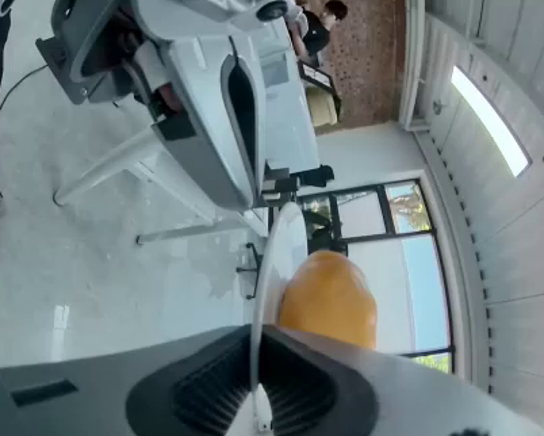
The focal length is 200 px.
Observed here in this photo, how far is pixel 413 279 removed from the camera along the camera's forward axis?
2.485m

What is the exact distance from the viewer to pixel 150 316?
1133 millimetres

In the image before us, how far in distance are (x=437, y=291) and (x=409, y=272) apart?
0.479m

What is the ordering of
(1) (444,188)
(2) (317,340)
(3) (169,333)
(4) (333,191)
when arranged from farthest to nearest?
(4) (333,191) → (1) (444,188) → (3) (169,333) → (2) (317,340)

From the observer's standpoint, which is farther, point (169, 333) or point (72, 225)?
point (169, 333)

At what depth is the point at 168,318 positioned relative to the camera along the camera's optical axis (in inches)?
49.63

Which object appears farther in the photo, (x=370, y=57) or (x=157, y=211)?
(x=370, y=57)

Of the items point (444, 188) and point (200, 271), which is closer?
point (200, 271)

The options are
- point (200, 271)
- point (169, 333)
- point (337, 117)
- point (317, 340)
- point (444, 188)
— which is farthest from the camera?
point (444, 188)

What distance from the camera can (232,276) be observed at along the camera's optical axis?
6.785 ft

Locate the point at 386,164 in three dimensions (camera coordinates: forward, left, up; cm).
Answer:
(308.4, -187.3, 87.4)

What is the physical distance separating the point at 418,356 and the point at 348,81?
395.7 cm

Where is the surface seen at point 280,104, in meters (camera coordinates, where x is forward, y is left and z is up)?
(0.582, -0.029, 0.346)

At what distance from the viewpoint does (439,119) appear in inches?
96.78

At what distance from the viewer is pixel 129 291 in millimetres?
1018

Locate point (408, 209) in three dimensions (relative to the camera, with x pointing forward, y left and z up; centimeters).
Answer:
(292.1, -214.2, 14.3)

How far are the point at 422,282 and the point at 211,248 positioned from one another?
277.2cm

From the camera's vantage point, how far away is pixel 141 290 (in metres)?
1.102

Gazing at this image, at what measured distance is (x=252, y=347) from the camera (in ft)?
0.306

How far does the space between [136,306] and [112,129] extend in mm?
1073

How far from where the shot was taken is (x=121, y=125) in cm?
98.8

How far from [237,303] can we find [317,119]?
1.960m

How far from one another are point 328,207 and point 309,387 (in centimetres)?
342.6
